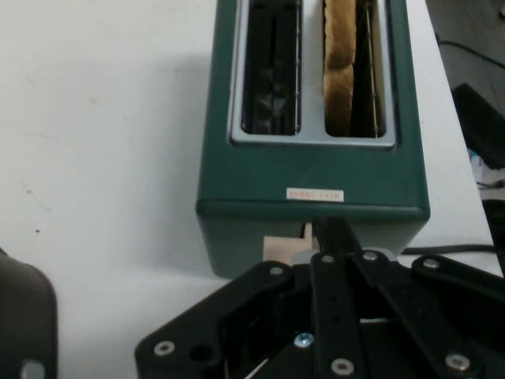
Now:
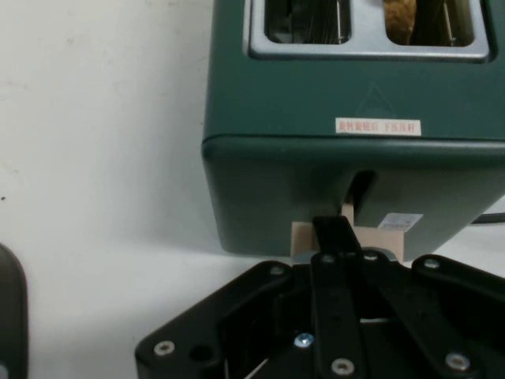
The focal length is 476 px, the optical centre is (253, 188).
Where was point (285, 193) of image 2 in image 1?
[255, 236]
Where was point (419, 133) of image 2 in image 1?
[342, 200]
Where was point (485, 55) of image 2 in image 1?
[393, 144]
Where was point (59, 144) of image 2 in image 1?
[83, 187]
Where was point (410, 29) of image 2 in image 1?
[347, 121]
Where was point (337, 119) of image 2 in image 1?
[287, 189]
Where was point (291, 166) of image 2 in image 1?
[257, 220]
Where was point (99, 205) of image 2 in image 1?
[115, 237]
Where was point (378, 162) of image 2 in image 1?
[315, 218]
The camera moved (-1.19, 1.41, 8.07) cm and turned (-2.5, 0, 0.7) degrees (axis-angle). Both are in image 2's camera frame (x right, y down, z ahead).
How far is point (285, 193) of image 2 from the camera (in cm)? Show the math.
Match in image 1: (255, 236)
Lens distortion: small
Without the rotation = (255, 236) rotated by (2.5, 0, -0.7) degrees = (255, 215)
Parallax in x = 255 - 285 = -30 px
Pixels from centre = 255 - 253 = 2 px
Depth = (focal length * move right - pixels from centre * move ahead) / parallax = (476 * (-1.19) - 2 * 8.07) / (-30) = (-566.44 - 16.14) / (-30) = -582.58 / (-30) = 19.4 cm
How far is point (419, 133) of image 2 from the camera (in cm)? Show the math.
Match in image 1: (342, 200)
Lens distortion: small
Without the rotation = (342, 200) rotated by (2.5, 0, -0.7) degrees = (342, 178)
Parallax in x = 342 - 419 = -77 px
Pixels from centre = 342 - 253 = 89 px
Depth = (focal length * move right - pixels from centre * move ahead) / parallax = (476 * (-1.19) - 89 * 8.07) / (-77) = (-566.44 - 718.23) / (-77) = -1284.67 / (-77) = 16.7 cm
